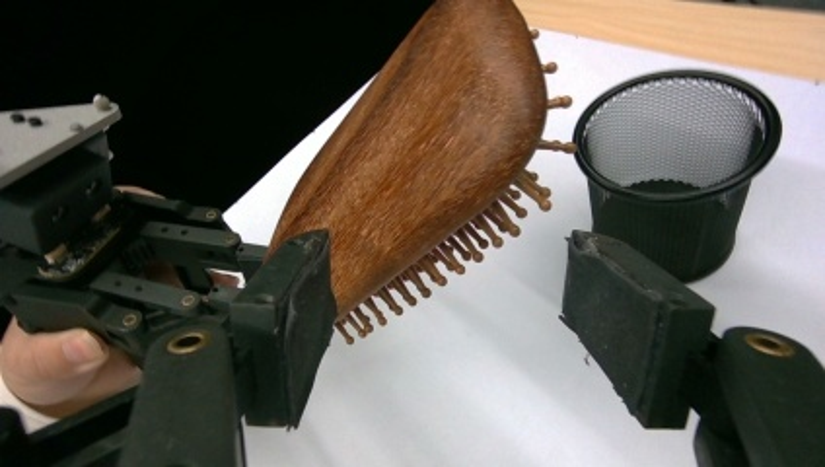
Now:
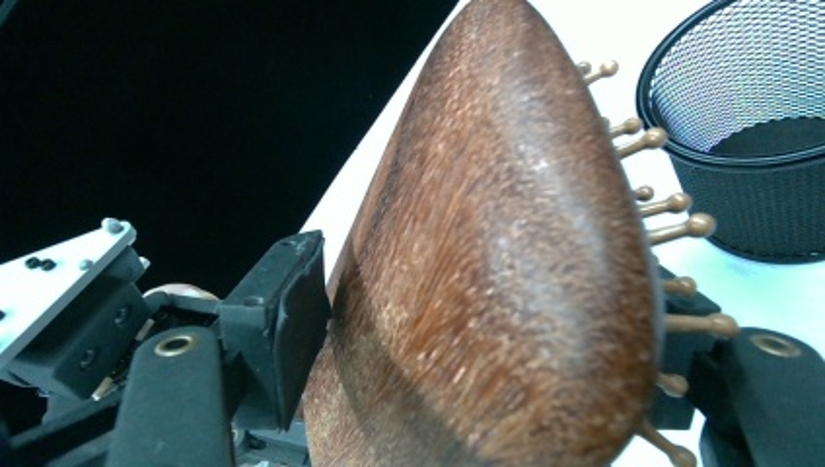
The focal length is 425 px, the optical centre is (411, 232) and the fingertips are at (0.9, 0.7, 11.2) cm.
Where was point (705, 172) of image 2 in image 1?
[614, 199]
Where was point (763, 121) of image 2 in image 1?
[659, 178]
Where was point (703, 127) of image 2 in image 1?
[617, 171]
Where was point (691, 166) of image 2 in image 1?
[605, 192]
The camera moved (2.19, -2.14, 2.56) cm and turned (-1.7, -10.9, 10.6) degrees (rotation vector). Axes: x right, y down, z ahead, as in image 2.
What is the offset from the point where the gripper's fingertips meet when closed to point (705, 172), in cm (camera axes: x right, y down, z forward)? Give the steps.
Same point in image 1: (614, 199)
Lens distortion: small
Corrected for the turn = (614, 199) rotated by (1.7, 10.9, -10.6) degrees = (713, 132)
Shift in y = 132 − 172 = -40 px
Pixels from centre = 132 − 232 = -100 px
Depth = (focal length × move down − pixels from centre × move ahead) / shift = (425 × (-2.14) − (-100) × 2.56) / (-40) = (-909.5 − (-256)) / (-40) = -653.5 / (-40) = 16.3 cm
Right of the camera ≈ 11.4 cm
Down from the camera ≈ -2.4 cm
From the fingertips = (right, down, depth) − fingertips = (11.4, -2.4, 16.3) − (0.9, 0.7, 11.2) = (10.5, -3.1, 5.1) cm
Between the fingers? no
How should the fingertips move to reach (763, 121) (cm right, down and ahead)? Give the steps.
Same point in image 1: (659, 178)
Lens distortion: small
Corrected for the turn = (659, 178) rotated by (1.7, 10.9, -10.6) degrees = (766, 97)
Shift in y = 97 − 121 = -24 px
Pixels from centre = 97 − 232 = -135 px
Depth = (focal length × move down − pixels from centre × move ahead) / shift = (425 × (-2.14) − (-135) × 2.56) / (-24) = (-909.5 − (-345.6)) / (-24) = -563.9 / (-24) = 23.5 cm
Right of the camera ≈ 19.7 cm
Down from the camera ≈ -6.2 cm
From the fingertips = (right, down, depth) − fingertips = (19.7, -6.2, 23.5) − (0.9, 0.7, 11.2) = (18.8, -6.9, 12.3) cm
Between the fingers? no
